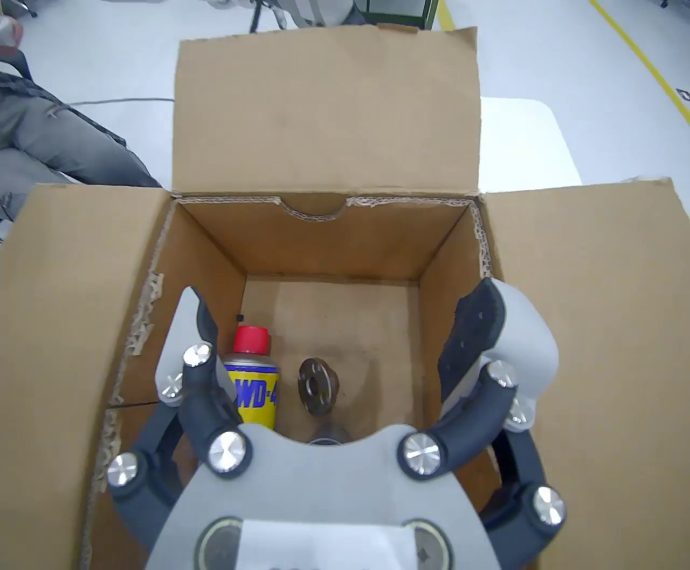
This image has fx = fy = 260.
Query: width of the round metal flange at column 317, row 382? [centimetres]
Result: 4.1 cm
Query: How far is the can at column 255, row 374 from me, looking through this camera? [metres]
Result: 0.233 m
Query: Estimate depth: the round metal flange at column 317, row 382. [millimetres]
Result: 251 mm
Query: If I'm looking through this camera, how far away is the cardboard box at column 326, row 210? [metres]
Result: 0.204 m
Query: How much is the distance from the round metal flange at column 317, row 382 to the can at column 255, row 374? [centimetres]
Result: 5.9 cm
